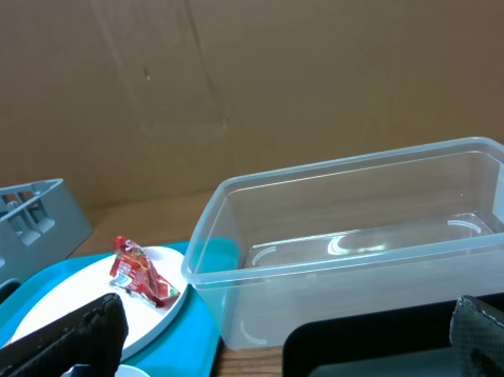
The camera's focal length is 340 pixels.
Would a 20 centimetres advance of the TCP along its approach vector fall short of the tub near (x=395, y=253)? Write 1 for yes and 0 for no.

0

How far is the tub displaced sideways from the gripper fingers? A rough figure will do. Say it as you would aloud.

Eight centimetres right

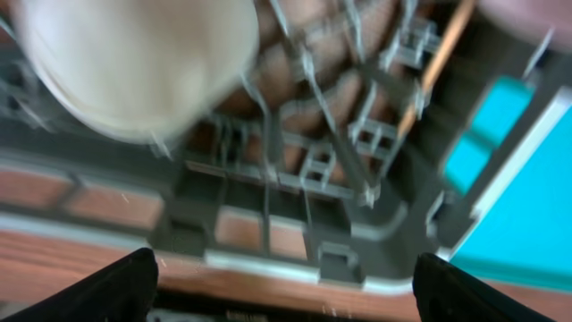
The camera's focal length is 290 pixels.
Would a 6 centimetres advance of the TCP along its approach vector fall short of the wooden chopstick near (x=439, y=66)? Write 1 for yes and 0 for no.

1

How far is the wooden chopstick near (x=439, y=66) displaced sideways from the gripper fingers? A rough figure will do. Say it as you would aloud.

Ten centimetres right

